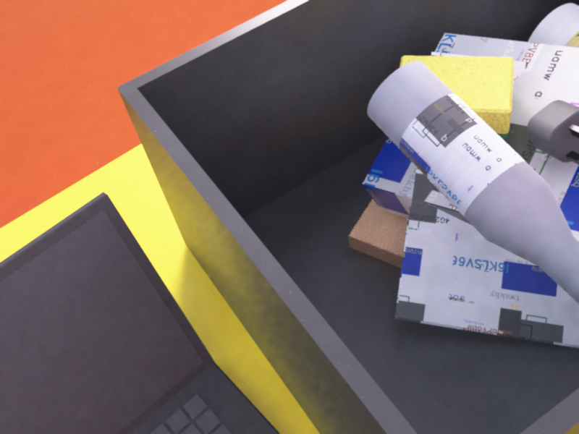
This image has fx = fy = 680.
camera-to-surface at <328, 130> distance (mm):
714
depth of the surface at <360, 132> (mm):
747
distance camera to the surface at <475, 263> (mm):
589
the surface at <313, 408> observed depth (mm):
535
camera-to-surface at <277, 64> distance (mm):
614
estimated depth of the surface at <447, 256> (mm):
592
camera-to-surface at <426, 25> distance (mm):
695
